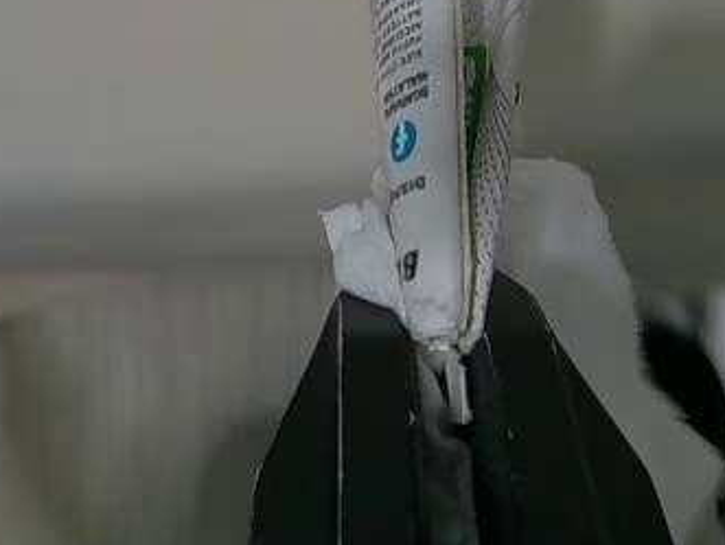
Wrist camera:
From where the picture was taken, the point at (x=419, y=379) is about 0.080 m away.
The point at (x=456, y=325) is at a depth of 0.080 m.
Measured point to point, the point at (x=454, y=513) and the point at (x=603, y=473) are 0.013 m apart.
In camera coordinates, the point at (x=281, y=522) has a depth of 0.068 m.
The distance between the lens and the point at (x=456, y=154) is 0.080 m.
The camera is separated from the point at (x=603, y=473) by 0.071 m.
